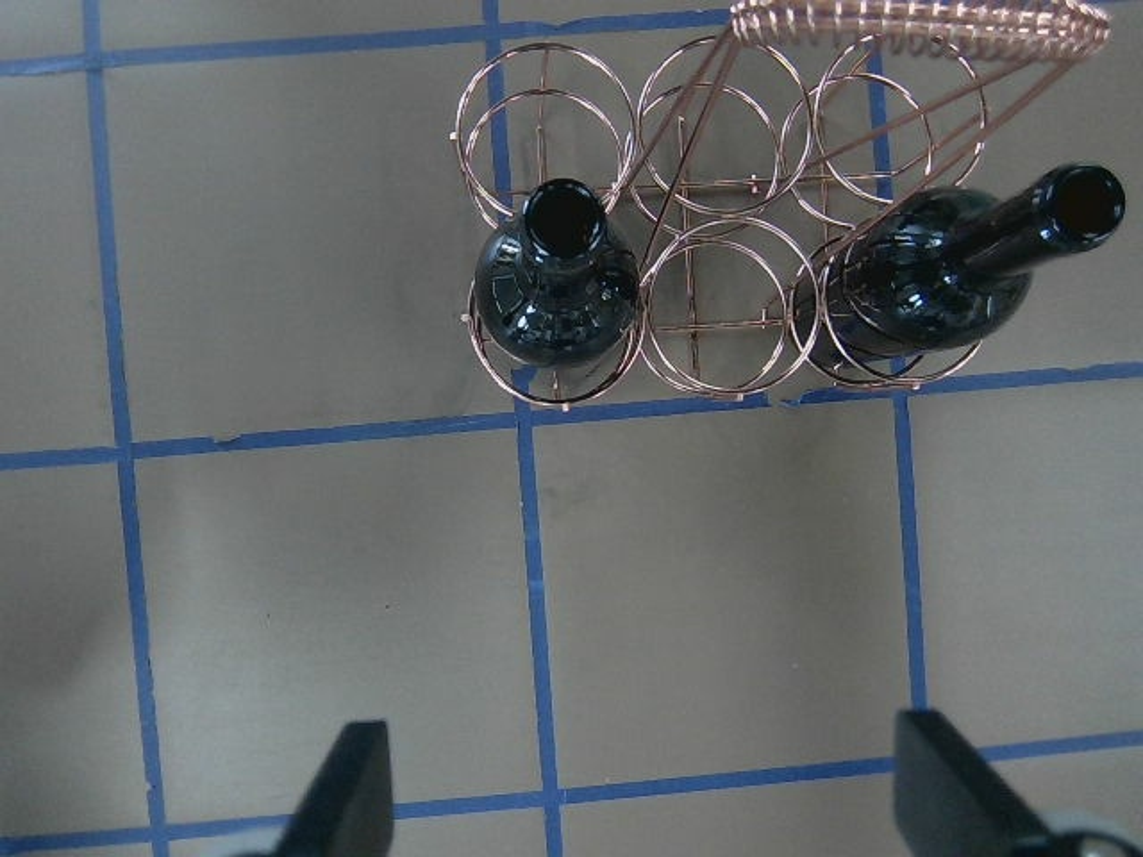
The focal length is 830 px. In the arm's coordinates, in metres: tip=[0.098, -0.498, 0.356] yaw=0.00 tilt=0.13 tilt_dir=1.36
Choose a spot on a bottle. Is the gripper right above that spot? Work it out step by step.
Bottle: at (558, 275)
Where the gripper would land: (582, 539)
Gap right in the image ≈ -0.014 m
Gap up in the image ≈ 0.114 m
Image right, in the arm's axes = (cos(yaw), sin(yaw)) = (cos(0.00), sin(0.00)) = (1.000, 0.000)
Image up, in the arm's axes = (-sin(yaw), cos(yaw)) = (0.000, 1.000)
Move = gap right · image right + gap up · image up = -0.014 · (1.000, 0.000) + 0.114 · (0.000, 1.000) = (-0.014, 0.114) m
New position = tip + move = (0.098, -0.498) + (-0.014, 0.114) = (0.084, -0.384) m
Length of the move = √((-0.014)² + 0.114²) = 0.115 m
Lined up (within 0.02 m)? 0.115 ≥ 0.02, so no
